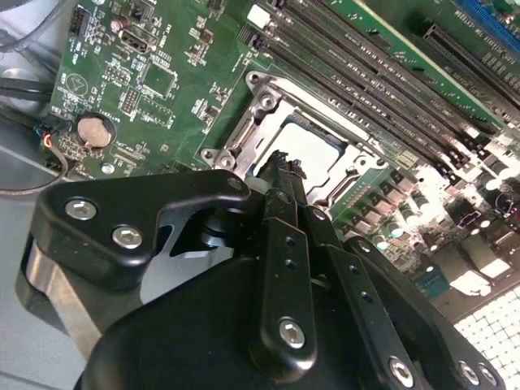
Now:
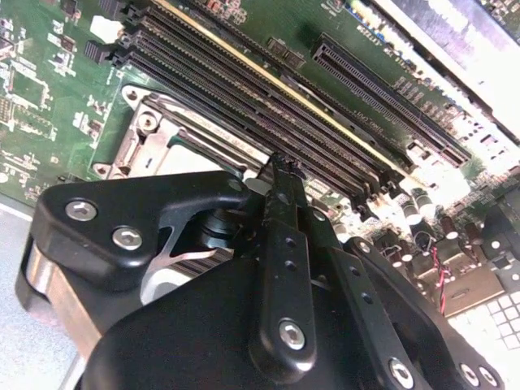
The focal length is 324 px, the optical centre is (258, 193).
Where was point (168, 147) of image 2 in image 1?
[281, 126]
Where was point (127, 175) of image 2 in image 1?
[235, 157]
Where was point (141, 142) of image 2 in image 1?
[256, 123]
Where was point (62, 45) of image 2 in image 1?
[200, 37]
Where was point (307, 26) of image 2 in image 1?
[414, 13]
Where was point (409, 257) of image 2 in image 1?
[487, 222]
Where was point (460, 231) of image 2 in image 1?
out of view
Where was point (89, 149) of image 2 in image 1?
[201, 134]
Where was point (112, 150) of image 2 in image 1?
[222, 135]
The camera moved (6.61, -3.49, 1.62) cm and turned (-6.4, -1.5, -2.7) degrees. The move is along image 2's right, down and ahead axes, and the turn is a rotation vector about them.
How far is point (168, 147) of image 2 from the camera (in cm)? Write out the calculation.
Match in image 1: (281, 126)
Lens distortion: small
Corrected for the turn = (281, 126) rotated by (6.4, 1.5, 2.7) degrees = (294, 88)
Shift in x = 294 - 168 = 126 px
Pixels from centre = 294 - 258 = 36 px
Depth = (focal length * move right - pixels from centre * move ahead) / shift = (324 * 6.61 - 36 * 1.62) / 126 = (2141.64 - 58.32) / 126 = 2083.32 / 126 = 16.5 cm
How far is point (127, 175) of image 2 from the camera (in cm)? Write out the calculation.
Match in image 1: (235, 157)
Lens distortion: small
Corrected for the turn = (235, 157) rotated by (6.4, 1.5, 2.7) degrees = (246, 119)
Shift in x = 246 - 127 = 119 px
Pixels from centre = 246 - 258 = -12 px
Depth = (focal length * move right - pixels from centre * move ahead) / shift = (324 * 6.61 - (-12) * 1.62) / 119 = (2141.64 - (-19.44)) / 119 = 2161.08 / 119 = 18.2 cm
